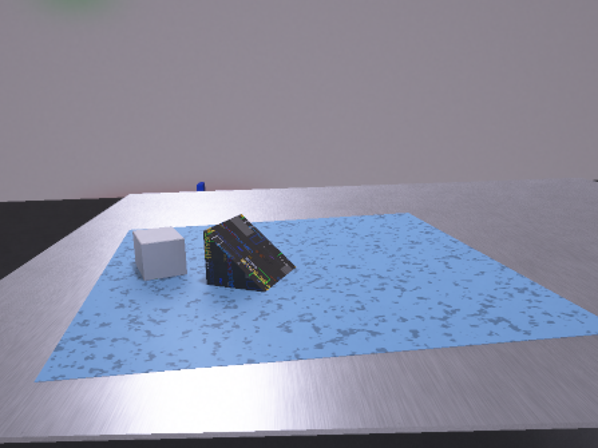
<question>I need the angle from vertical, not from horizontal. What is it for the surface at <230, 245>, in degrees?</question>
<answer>49°</answer>
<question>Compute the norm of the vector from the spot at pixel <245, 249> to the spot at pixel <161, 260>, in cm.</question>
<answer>8.6 centimeters</answer>
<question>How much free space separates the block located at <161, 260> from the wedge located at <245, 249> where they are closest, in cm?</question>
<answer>3.5 centimeters</answer>
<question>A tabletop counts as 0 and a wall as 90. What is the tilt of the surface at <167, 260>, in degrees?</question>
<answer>90°</answer>
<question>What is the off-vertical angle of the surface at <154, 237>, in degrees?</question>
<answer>88°</answer>
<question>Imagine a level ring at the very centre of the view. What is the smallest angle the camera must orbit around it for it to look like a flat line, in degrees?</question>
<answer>13°</answer>
